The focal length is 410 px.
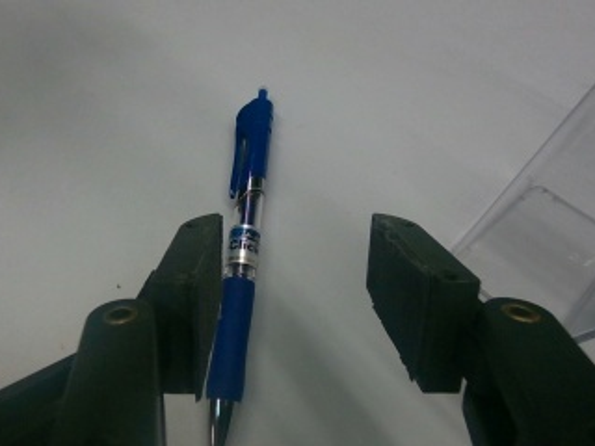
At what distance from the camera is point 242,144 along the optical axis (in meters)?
0.170

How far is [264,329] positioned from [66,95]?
5.96 inches

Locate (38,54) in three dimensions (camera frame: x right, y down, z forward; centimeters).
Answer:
(-13.8, -9.0, 20.2)

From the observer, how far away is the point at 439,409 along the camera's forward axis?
0.129m

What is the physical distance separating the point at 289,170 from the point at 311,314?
0.063 metres

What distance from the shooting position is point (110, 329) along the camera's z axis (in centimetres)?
6.3

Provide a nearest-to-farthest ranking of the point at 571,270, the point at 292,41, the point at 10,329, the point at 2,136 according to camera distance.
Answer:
the point at 10,329
the point at 571,270
the point at 2,136
the point at 292,41

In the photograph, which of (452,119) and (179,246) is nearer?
(179,246)

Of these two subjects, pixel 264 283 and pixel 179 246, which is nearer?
pixel 179 246

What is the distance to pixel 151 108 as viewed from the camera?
18.6cm

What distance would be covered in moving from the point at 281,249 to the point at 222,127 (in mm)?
67

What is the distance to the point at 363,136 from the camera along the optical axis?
0.596 feet

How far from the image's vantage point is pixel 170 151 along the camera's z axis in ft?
0.572

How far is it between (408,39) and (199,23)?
0.367 feet

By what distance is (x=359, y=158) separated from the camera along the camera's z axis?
17.6cm

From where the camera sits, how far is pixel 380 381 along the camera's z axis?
13.2 cm

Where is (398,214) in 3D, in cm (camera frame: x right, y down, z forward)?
(3.9, -0.3, 16.3)

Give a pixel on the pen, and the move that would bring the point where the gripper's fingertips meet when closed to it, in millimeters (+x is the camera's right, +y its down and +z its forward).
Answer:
(242, 270), offset (-18, 10, 26)
